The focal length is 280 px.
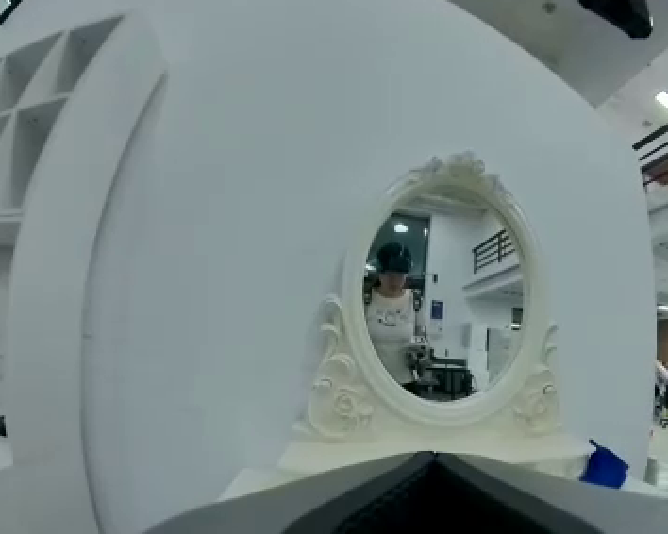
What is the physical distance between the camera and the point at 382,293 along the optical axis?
67.6 cm

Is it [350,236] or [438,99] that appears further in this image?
[438,99]

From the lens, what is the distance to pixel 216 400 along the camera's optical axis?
64.2cm

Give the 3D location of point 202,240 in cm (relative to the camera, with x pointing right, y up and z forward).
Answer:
(-32.5, 6.9, 73.5)

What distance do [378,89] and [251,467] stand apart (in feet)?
3.487

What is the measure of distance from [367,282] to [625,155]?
1255 mm

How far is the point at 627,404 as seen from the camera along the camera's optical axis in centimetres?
53.1

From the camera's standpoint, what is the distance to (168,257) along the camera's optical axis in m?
0.733

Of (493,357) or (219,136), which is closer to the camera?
(493,357)

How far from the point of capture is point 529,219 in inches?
27.17

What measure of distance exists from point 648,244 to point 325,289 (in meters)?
1.222

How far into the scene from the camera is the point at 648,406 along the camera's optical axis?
1.711ft

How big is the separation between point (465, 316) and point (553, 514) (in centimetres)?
68.0

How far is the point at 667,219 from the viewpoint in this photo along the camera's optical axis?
5.406ft

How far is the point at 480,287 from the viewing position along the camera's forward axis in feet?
2.215

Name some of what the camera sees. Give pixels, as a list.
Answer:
- mirror (442,304)

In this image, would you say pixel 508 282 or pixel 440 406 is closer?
pixel 440 406

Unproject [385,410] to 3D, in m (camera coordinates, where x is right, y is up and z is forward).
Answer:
(0.102, -0.320, 0.584)
